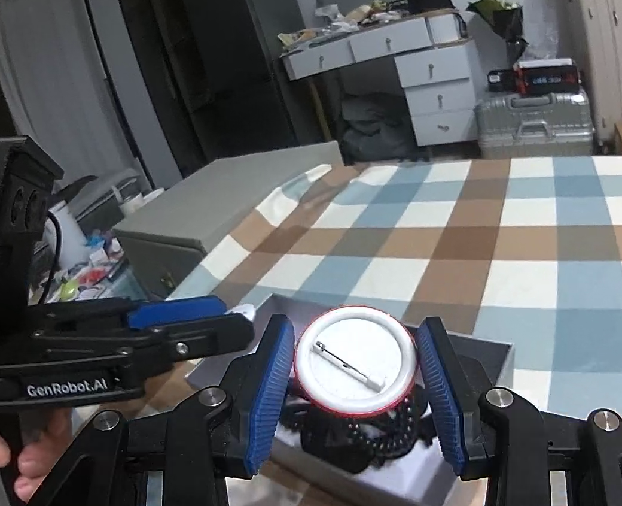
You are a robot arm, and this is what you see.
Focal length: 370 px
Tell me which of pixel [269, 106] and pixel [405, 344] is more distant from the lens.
Pixel [269, 106]
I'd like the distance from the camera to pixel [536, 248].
30.6 centimeters
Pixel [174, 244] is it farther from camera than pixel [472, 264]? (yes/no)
Yes
